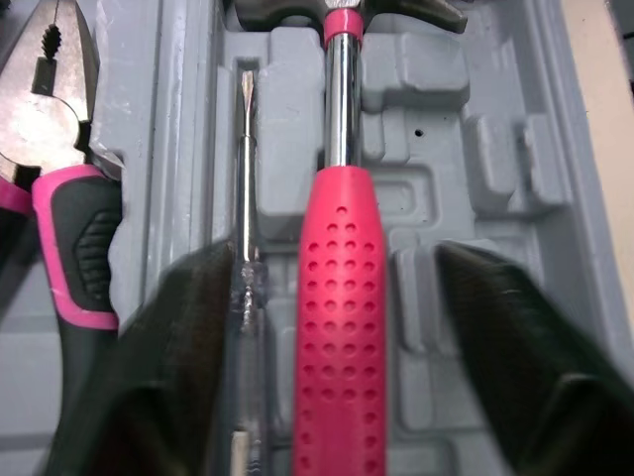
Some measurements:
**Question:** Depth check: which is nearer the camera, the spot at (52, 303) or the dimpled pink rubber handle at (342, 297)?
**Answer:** Closer: the dimpled pink rubber handle at (342, 297)

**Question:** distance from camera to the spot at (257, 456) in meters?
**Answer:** Roughly 0.098 meters from the viewpoint.

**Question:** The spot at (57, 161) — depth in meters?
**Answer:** About 0.108 meters.

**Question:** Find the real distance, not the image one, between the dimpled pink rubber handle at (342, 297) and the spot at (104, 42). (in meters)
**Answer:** 0.108 meters or so.

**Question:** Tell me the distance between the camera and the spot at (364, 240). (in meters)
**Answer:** Maybe 0.093 meters.

